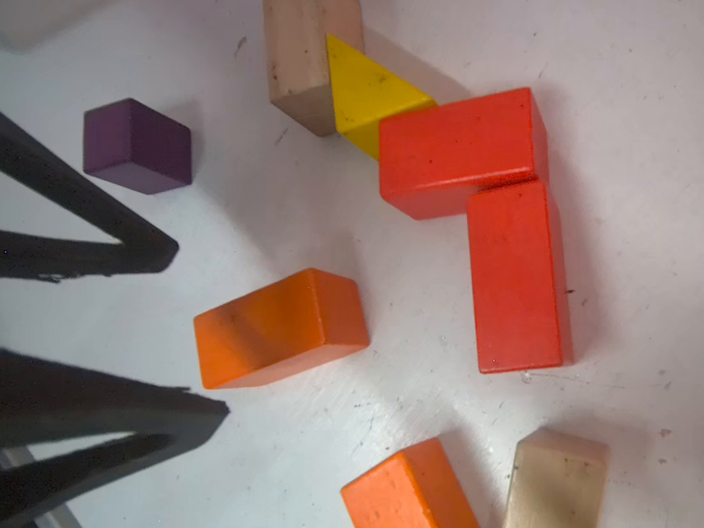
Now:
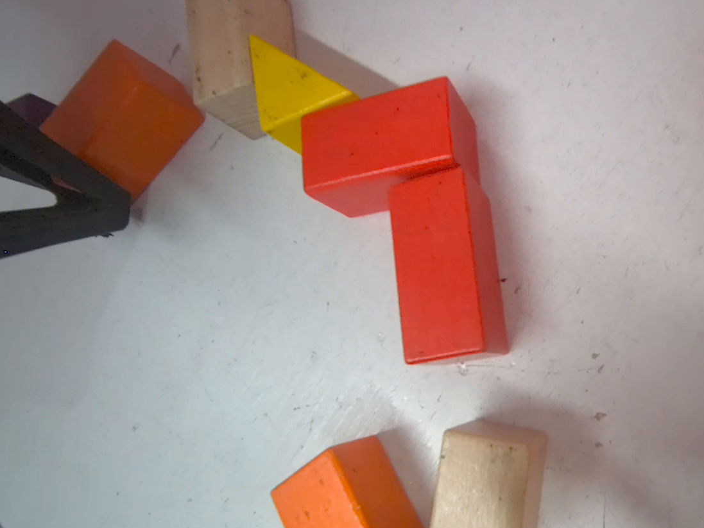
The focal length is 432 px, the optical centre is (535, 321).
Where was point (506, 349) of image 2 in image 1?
[572, 361]
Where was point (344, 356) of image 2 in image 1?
[406, 357]
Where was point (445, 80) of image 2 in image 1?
[527, 91]
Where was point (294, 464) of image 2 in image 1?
[354, 460]
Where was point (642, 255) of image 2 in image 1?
out of view
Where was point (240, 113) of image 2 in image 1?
[312, 111]
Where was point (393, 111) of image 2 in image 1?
[474, 119]
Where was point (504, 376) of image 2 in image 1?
[568, 387]
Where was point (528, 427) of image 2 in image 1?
[591, 439]
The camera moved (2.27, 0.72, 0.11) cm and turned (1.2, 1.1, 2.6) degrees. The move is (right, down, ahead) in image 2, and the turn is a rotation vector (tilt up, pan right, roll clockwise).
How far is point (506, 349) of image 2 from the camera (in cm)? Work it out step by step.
Same point in image 1: (572, 361)
Lens distortion: small
Without the rotation = (572, 361) rotated by (-1.2, -1.1, -2.6) degrees = (566, 369)
Disparity in x = 566 - 506 = 60 px
Pixels from centre = 566 - 535 = 31 px
Depth = (focal length × move right - pixels from centre × move ahead) / disparity = (432 × 2.27 - 31 × 0.11) / 60 = (980.64 - 3.41) / 60 = 977.23 / 60 = 16.3 cm
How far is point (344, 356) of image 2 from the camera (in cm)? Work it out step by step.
Same point in image 1: (406, 357)
Lens distortion: small
Without the rotation = (406, 357) rotated by (-1.2, -1.1, -2.6) degrees = (399, 372)
Disparity in x = 399 - 344 = 55 px
Pixels from centre = 399 - 535 = -136 px
Depth = (focal length × move right - pixels from centre × move ahead) / disparity = (432 × 2.27 - (-136) × 0.11) / 55 = (980.64 - (-14.96)) / 55 = 995.6 / 55 = 18.1 cm
